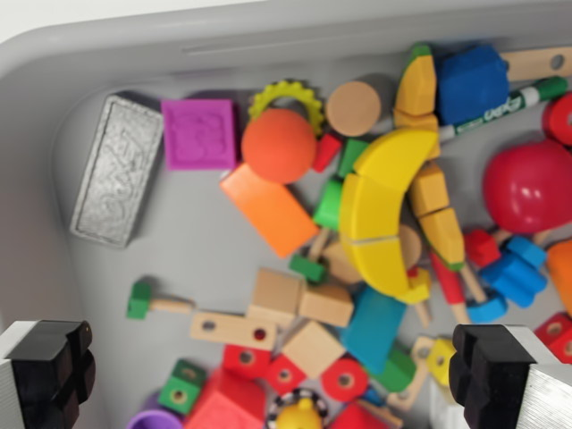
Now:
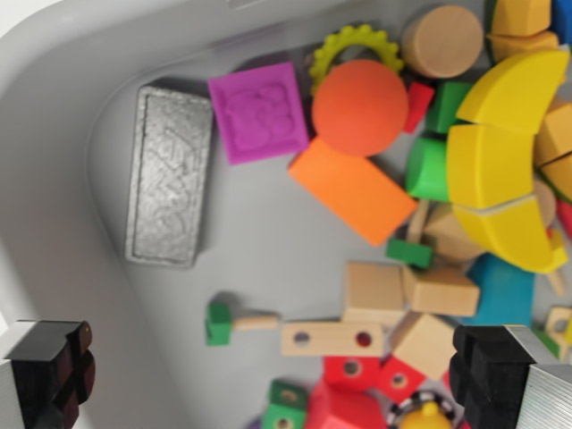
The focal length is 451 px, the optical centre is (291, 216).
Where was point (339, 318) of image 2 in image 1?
[244, 314]
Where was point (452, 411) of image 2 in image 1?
[326, 410]
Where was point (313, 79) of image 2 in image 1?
[250, 116]
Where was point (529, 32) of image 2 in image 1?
[415, 113]
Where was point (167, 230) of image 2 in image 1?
[109, 213]
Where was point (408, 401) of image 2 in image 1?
[290, 395]
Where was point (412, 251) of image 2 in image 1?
[308, 267]
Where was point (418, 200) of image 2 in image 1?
[321, 227]
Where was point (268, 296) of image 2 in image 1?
[187, 285]
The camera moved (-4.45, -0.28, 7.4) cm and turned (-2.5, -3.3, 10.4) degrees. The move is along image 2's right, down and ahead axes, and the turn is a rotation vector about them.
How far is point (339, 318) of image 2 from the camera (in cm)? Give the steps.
Match in image 1: (244, 314)
Lens distortion: small
Without the rotation = (244, 314) rotated by (2.5, 3.3, -10.4) degrees = (287, 298)
Shift in x = 287 - 339 = -52 px
Pixels from centre = 287 - 291 = -4 px
Depth = (focal length * move right - pixels from centre * move ahead) / shift = (451 * (-4.45) - (-4) * 7.4) / (-52) = (-2006.95 - (-29.6)) / (-52) = -1977.35 / (-52) = 38.0 cm
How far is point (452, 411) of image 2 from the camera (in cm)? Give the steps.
Match in image 1: (326, 410)
Lens distortion: small
Without the rotation = (326, 410) rotated by (2.5, 3.3, -10.4) degrees = (384, 377)
Shift in x = 384 - 452 = -68 px
Pixels from centre = 384 - 291 = 93 px
Depth = (focal length * move right - pixels from centre * move ahead) / shift = (451 * (-4.45) - 93 * 7.4) / (-68) = (-2006.95 - 688.2) / (-68) = -2695.15 / (-68) = 39.6 cm
